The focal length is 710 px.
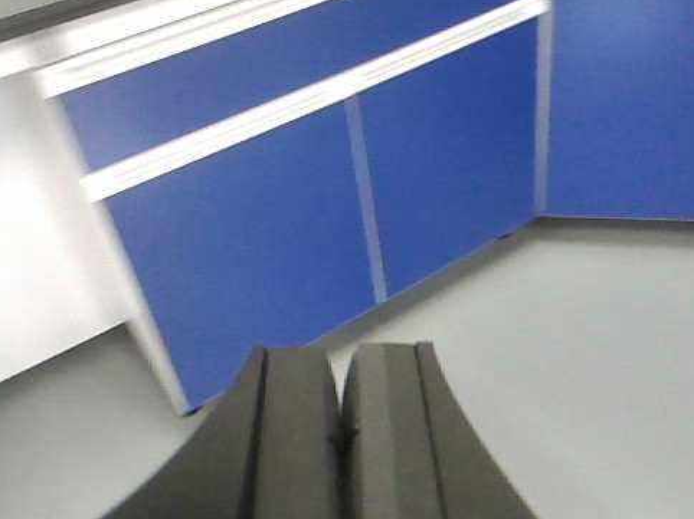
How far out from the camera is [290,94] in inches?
37.82

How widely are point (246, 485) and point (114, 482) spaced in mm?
1145

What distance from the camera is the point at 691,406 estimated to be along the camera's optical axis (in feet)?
3.609

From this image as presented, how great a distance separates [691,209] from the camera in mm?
1298

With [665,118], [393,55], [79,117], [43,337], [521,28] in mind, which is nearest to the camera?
[79,117]

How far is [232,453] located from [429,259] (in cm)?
120.1

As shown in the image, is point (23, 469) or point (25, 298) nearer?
point (23, 469)

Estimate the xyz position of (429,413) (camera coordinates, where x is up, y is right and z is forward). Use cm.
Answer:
(-2.1, 1.2, 10.1)

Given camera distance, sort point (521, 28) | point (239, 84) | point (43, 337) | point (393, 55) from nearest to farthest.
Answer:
point (239, 84) → point (393, 55) → point (521, 28) → point (43, 337)

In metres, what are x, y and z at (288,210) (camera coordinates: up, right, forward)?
(0.073, -0.087, 1.059)

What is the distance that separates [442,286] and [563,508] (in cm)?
47.9

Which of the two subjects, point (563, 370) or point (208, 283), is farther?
point (563, 370)

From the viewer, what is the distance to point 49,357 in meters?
1.361

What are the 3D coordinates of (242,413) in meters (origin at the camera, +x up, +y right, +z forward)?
(-0.021, -0.015, 0.101)

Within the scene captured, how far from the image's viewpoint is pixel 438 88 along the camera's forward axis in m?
1.095

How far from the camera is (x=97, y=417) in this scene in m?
1.231

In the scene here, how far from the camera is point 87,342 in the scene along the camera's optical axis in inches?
54.39

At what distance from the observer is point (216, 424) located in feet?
0.321

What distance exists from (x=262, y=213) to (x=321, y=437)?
0.950 meters

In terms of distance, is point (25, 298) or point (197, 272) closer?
point (197, 272)

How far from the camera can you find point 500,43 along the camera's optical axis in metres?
1.119

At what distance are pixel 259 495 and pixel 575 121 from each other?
125.6cm

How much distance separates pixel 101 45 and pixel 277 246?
0.409 meters
